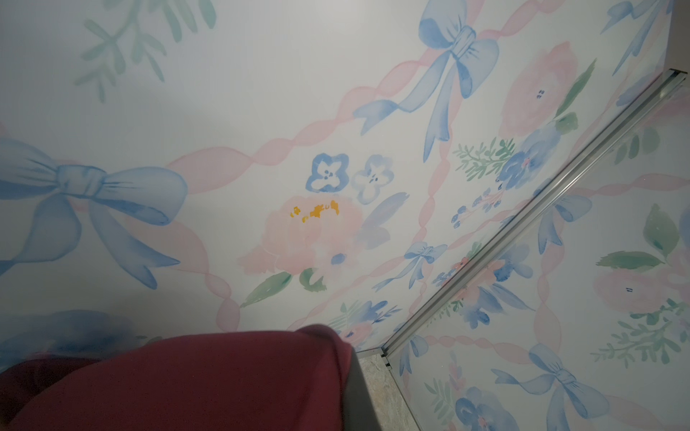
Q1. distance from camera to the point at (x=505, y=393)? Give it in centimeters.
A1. 61.3 cm

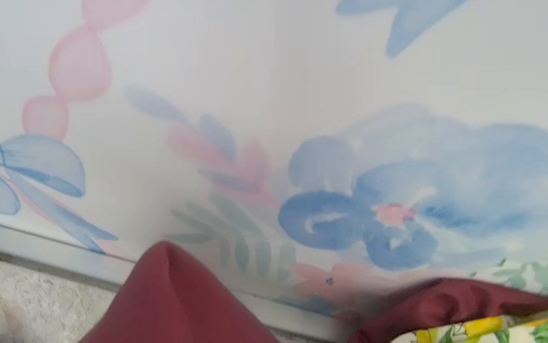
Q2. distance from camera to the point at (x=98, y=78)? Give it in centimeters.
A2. 19.3 cm

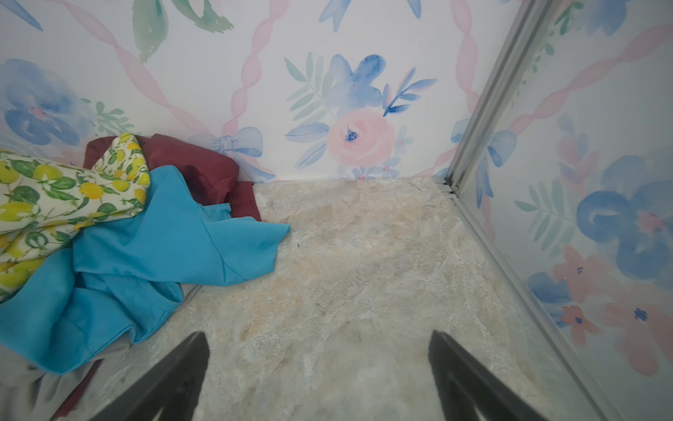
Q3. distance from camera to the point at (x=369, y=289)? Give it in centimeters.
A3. 34.4 cm

